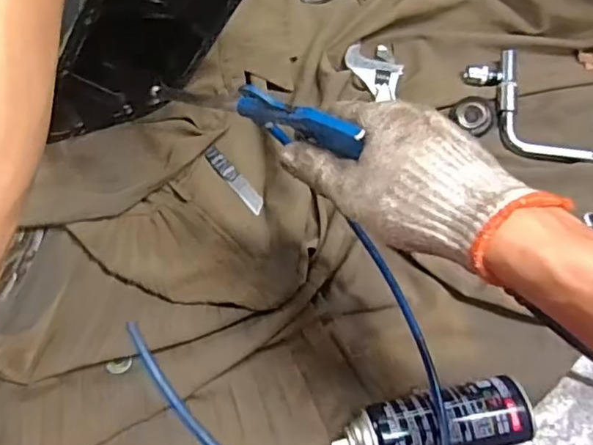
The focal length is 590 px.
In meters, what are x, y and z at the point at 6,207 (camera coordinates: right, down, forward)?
(-0.123, -0.006, 0.237)

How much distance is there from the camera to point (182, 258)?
625 millimetres

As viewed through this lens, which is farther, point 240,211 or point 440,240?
point 240,211

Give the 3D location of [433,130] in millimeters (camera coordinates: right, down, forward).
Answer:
(79, -54, 349)

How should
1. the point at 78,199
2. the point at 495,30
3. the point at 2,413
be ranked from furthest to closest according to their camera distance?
the point at 495,30, the point at 78,199, the point at 2,413

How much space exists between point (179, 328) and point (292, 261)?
133 mm

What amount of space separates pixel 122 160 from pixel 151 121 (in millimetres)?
55

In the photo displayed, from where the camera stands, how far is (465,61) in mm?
721

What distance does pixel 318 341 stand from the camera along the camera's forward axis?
24.47 inches

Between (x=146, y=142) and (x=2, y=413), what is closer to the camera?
(x=2, y=413)

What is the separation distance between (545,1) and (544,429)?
1.537 feet

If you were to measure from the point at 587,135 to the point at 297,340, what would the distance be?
425 millimetres

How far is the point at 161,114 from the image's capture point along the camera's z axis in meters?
0.668

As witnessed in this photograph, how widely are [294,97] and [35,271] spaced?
14.03 inches

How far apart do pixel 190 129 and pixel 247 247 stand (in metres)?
0.149

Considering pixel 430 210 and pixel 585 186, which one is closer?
pixel 430 210

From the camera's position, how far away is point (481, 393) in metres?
0.569

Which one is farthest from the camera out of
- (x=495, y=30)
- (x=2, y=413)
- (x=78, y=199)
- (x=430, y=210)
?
(x=495, y=30)

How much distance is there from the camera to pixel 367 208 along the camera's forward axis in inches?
13.74

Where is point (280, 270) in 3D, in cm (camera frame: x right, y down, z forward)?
(-1.8, 4.9, 61.1)

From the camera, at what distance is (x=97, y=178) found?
63.8 centimetres

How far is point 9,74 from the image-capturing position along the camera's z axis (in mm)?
225

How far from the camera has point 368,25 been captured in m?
0.723
